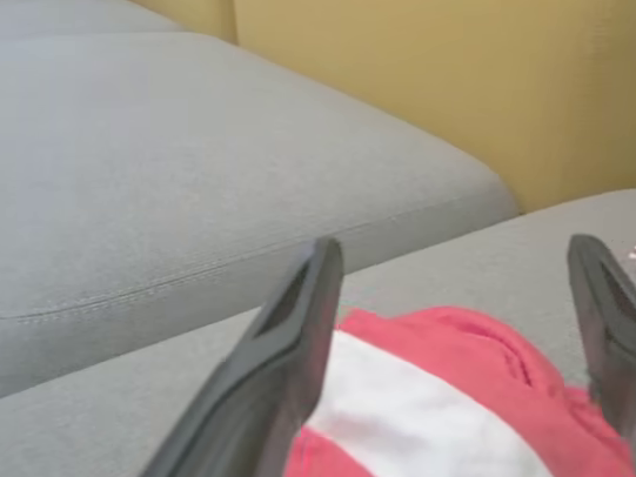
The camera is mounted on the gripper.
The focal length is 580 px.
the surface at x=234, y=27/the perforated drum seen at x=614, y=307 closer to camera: not visible
